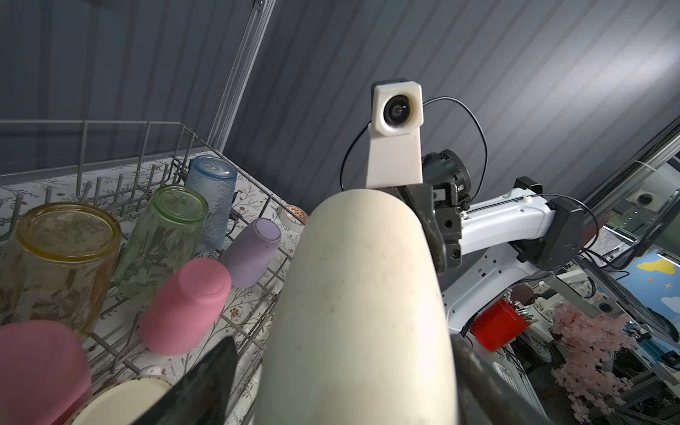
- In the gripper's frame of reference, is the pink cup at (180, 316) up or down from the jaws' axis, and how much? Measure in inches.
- It's 4.9 inches down in the gripper's frame.
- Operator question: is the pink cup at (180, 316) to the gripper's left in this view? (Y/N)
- Y
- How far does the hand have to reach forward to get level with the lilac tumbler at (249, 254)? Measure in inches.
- Around 10.1 inches to go.
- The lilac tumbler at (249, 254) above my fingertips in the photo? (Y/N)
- Y.
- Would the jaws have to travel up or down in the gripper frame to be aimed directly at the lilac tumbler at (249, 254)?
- The gripper should go down.
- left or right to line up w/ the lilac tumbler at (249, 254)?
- Left, judging by the image.
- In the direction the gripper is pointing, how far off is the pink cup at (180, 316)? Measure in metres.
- That'd be 0.128 metres.
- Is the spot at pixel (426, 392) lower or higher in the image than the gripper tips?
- The spot at pixel (426, 392) is lower in the image.
